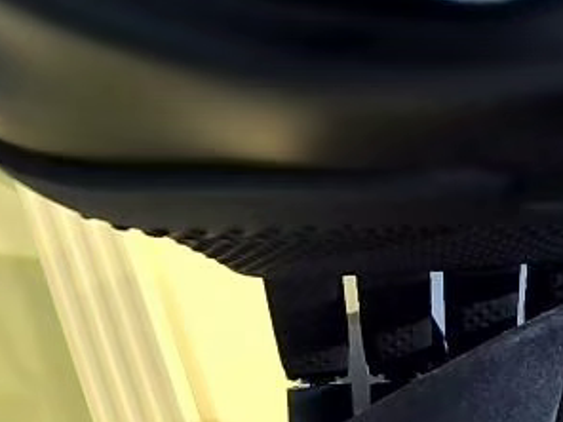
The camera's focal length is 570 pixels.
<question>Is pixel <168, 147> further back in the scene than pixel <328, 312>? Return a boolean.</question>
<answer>false</answer>
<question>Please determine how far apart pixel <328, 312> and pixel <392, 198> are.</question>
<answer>roughly 54mm</answer>
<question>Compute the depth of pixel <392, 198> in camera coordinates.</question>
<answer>roughly 73mm</answer>
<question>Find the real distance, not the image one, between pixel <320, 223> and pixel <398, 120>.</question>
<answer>roughly 22mm</answer>
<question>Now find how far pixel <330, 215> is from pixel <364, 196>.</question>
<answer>roughly 6mm</answer>
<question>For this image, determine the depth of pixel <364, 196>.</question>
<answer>roughly 74mm</answer>
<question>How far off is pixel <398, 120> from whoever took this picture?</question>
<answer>roughly 62mm</answer>
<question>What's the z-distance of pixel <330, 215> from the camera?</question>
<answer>roughly 78mm</answer>
